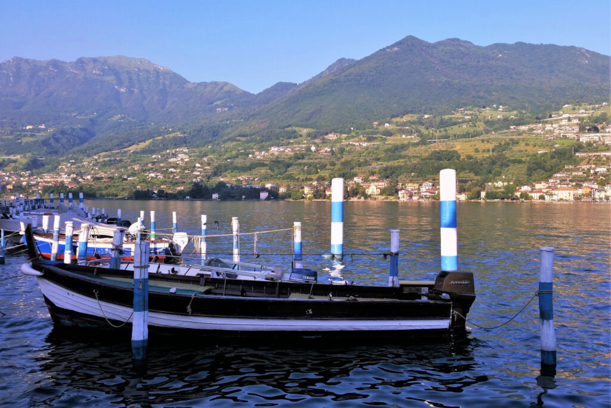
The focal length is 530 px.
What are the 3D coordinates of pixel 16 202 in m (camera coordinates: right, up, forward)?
(-26.55, 0.16, 48.59)

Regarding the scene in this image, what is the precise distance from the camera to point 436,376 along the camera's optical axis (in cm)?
1026

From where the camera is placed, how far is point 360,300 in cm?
1191

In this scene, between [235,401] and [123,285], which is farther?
[123,285]

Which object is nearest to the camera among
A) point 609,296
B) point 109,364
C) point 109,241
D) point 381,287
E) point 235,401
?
point 235,401

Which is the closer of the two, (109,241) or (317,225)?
(109,241)

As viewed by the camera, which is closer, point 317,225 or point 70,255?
point 70,255

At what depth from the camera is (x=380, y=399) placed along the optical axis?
9.22 meters

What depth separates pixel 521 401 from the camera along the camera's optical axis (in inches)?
355

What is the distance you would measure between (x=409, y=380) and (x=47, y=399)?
21.4 feet

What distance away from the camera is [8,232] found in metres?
34.4

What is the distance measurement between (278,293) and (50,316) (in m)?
6.49

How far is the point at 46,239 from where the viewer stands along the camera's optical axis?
2673 centimetres

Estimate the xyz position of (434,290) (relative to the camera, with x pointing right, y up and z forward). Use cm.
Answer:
(305, -204, 1251)

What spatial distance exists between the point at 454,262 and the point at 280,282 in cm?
448

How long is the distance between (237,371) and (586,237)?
3619 centimetres

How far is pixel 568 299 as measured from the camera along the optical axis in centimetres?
1723

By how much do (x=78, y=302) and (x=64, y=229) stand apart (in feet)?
66.5

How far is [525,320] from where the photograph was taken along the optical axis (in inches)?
565

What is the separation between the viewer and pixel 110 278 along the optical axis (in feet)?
49.1

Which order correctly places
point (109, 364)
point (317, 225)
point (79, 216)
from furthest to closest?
point (317, 225) > point (79, 216) > point (109, 364)

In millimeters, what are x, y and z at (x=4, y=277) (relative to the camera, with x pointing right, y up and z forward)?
(-12372, -3016, 21750)

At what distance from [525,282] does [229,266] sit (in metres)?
11.4
